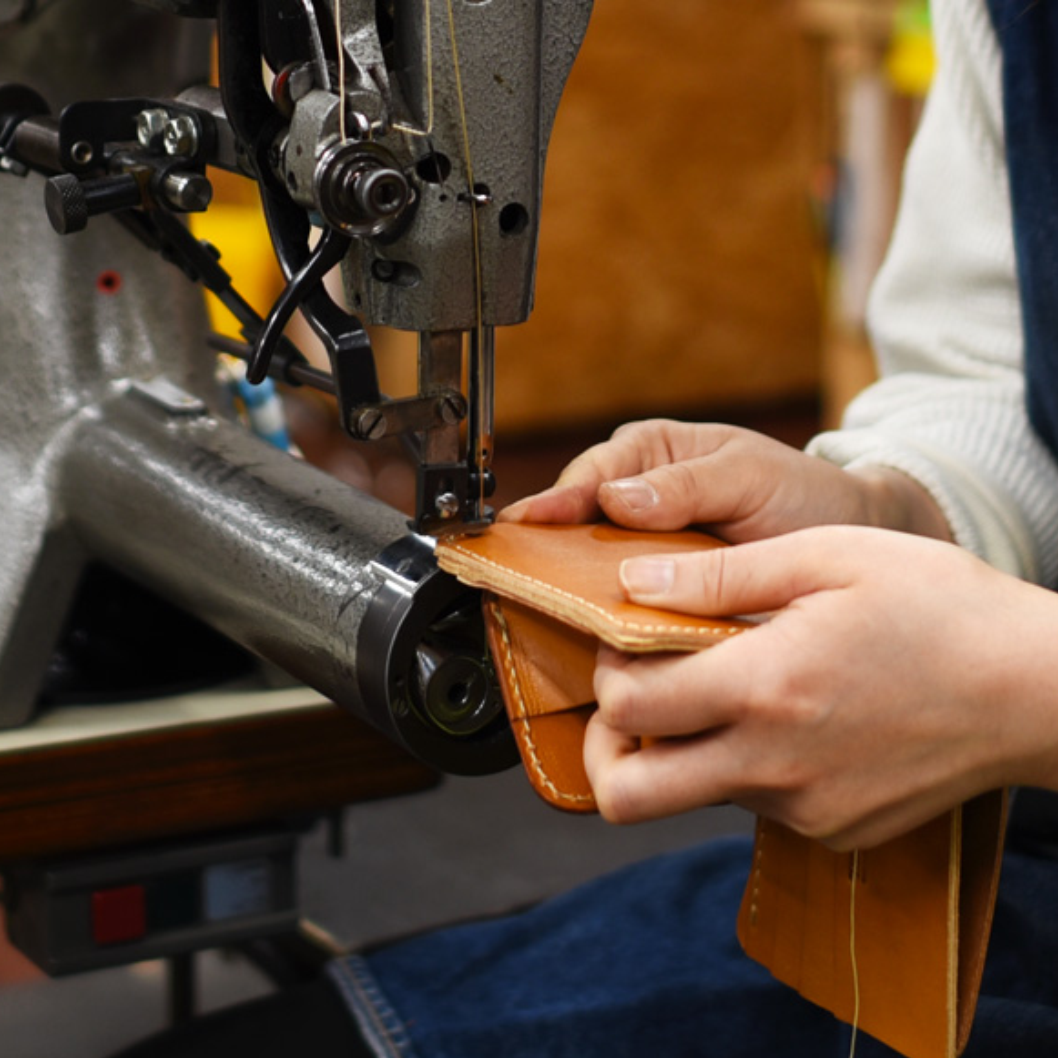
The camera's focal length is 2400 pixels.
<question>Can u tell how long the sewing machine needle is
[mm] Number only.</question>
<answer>50</answer>
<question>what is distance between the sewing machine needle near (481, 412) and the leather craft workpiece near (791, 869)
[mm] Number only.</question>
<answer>142</answer>
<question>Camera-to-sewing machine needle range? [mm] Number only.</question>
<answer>620</answer>
